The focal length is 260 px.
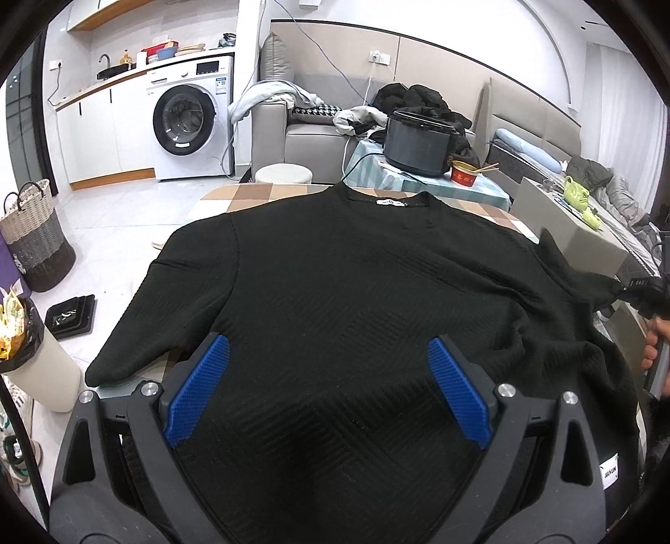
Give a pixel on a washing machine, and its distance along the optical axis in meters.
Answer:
(189,121), 1.315 meters

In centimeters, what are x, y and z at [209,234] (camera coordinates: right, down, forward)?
(-14.9, -3.9, 29.8)

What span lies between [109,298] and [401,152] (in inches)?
48.20

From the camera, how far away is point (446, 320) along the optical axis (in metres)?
0.224

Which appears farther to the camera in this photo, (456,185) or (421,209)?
(456,185)

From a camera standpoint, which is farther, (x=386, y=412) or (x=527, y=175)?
(x=527, y=175)

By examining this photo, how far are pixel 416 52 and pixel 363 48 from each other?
473mm

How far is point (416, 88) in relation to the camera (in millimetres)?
1503

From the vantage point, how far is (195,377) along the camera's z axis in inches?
3.09

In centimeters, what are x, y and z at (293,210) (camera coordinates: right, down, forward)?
(-5.0, -7.9, 36.0)

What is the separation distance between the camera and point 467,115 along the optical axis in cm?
188.8

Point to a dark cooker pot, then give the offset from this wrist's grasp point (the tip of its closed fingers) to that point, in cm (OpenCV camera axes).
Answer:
(421, 144), offset (30.5, -43.0, 61.0)

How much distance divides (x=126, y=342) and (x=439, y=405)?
0.827 ft

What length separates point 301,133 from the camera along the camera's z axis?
124.0cm

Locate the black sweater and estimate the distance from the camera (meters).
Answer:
[356, 301], 0.235 meters

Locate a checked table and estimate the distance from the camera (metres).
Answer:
[251, 194], 0.428 metres

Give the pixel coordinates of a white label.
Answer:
(391, 203)

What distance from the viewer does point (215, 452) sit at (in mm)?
122

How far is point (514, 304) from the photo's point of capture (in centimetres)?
24.2

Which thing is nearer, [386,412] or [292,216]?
[386,412]

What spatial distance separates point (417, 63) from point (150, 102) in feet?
6.839

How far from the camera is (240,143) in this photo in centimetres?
141.3

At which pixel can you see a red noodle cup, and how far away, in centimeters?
(465, 175), 78.9 centimeters
